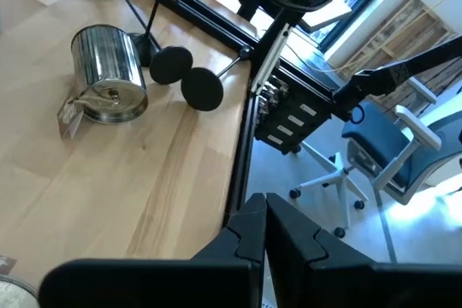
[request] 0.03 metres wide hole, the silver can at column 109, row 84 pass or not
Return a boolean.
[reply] False
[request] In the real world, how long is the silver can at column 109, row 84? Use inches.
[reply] close to 4.5 inches
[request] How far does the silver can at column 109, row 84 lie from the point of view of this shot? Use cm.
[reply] It's about 29.2 centimetres away.
